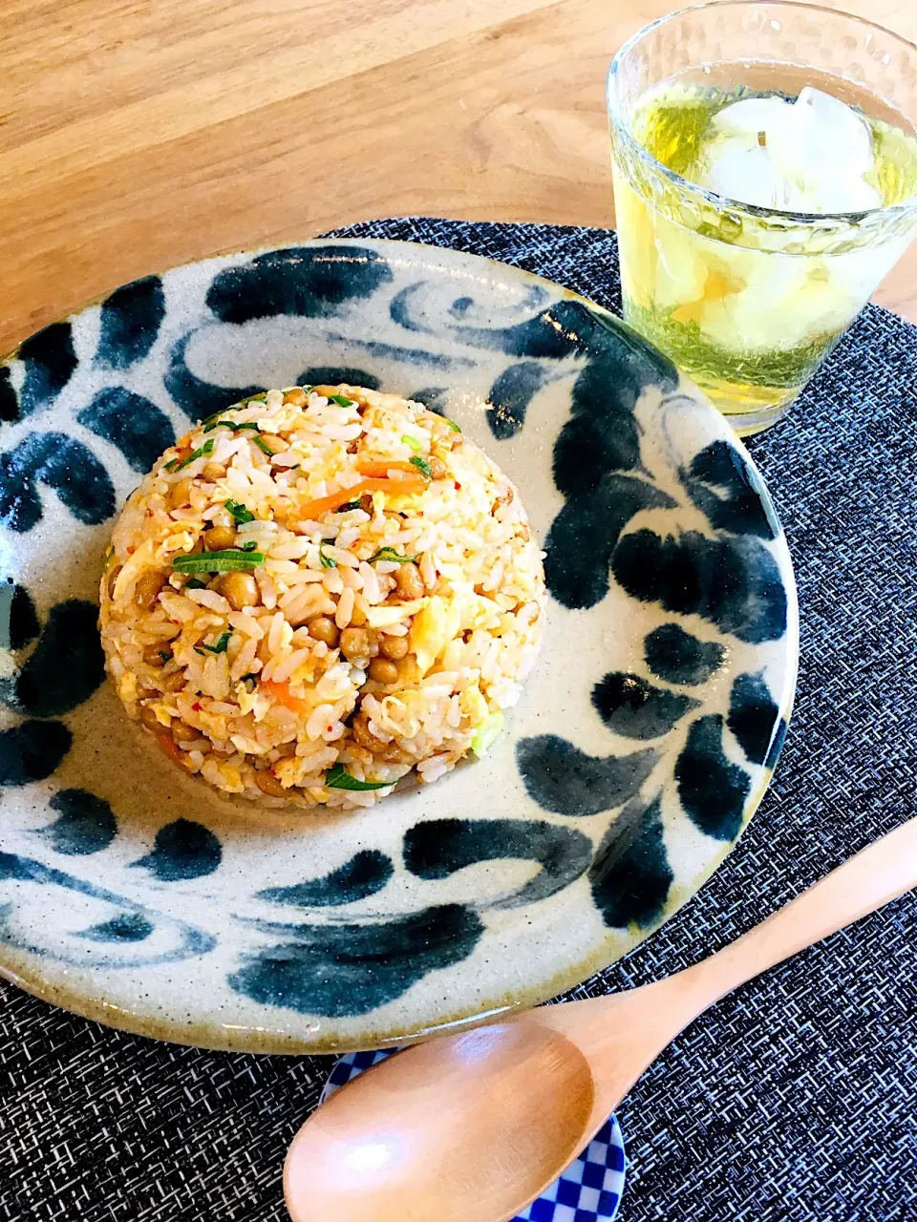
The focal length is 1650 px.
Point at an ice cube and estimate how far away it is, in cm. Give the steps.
Location: (790, 154)
Endpoints: (704, 147), (873, 164)
Size in pixels = sqrt((873 - 704)^2 + (164 - 147)^2) = 170 px
True size: about 4.8 cm
Distance = focal length * true size / size in pixels = 1650 * 4.8 / 170 = 46.6 cm
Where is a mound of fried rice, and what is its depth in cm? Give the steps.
Location: (321, 598)
Endpoints: (108, 649), (537, 546)
Size in pixels = sqrt((537 - 108)^2 + (649 - 546)^2) = 441 px
True size: about 11.1 cm
Distance = focal length * true size / size in pixels = 1650 * 11.1 / 441 = 41.5 cm
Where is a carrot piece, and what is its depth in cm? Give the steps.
Location: (358, 492)
Endpoints: (300, 509), (424, 479)
Size in pixels = sqrt((424 - 300)^2 + (509 - 479)^2) = 128 px
True size: about 3.3 cm
Distance = focal length * true size / size in pixels = 1650 * 3.3 / 128 = 42.5 cm
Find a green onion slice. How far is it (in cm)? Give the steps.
Location: (218, 561)
Endpoints: (173, 565), (263, 558)
Size in pixels = sqrt((263 - 173)^2 + (565 - 558)^2) = 90 px
True size: about 2.3 cm
Distance = focal length * true size / size in pixels = 1650 * 2.3 / 90 = 42.2 cm
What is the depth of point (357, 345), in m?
0.477
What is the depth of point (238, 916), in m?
0.383
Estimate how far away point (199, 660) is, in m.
0.412
